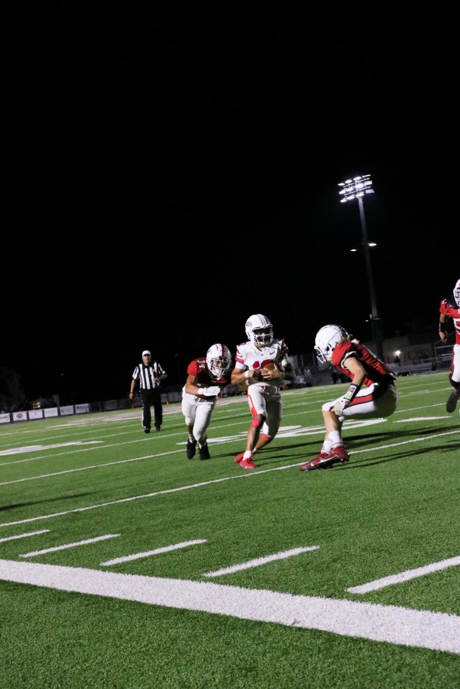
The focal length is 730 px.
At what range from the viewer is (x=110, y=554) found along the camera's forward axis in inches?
174

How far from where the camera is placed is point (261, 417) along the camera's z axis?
8211 mm

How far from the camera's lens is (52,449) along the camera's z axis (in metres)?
15.0

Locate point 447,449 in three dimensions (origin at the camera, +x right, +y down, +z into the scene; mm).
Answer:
(2229, 1080, 7473)

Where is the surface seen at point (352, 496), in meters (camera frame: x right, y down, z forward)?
(0.93, 1.15, 5.50)

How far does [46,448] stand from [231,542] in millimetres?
11836

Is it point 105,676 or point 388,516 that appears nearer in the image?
point 105,676

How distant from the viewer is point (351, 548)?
391cm

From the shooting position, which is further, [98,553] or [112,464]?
[112,464]

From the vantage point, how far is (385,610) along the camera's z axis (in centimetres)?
282

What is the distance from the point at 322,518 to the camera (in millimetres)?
4816

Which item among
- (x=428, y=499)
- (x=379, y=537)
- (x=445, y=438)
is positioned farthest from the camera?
(x=445, y=438)

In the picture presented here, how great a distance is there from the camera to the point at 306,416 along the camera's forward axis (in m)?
15.8

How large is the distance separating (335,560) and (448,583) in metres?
0.71

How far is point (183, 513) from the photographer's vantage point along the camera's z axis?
5660mm

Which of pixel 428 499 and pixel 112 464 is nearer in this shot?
pixel 428 499

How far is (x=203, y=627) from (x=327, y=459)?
430 cm

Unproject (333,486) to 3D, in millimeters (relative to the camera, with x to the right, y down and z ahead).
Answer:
(864, 1191, 6105)

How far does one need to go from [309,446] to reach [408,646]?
725 centimetres

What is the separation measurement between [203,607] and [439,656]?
114 centimetres

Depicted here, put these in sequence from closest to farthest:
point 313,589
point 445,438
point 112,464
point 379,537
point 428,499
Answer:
point 313,589, point 379,537, point 428,499, point 445,438, point 112,464

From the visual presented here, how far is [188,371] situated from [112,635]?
6.75 meters

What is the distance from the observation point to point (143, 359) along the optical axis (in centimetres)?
1597
